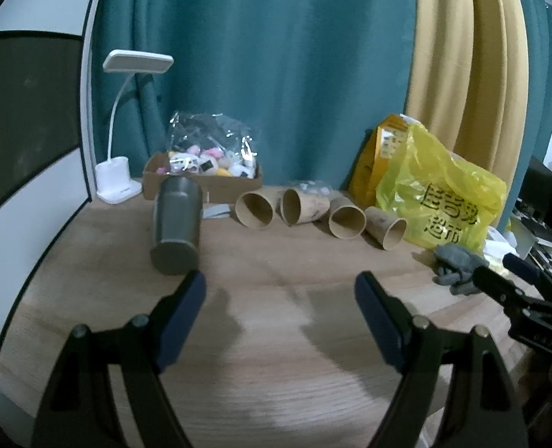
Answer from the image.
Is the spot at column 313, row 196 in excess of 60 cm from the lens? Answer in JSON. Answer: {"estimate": false}
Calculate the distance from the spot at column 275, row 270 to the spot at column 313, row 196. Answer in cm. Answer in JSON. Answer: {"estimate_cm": 18.2}
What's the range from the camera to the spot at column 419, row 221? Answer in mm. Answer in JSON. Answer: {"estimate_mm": 456}
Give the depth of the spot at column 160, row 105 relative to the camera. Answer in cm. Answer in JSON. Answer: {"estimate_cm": 43.5}
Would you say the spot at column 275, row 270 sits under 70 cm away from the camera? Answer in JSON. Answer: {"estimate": true}
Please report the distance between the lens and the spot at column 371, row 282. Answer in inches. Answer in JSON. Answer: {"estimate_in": 4.0}
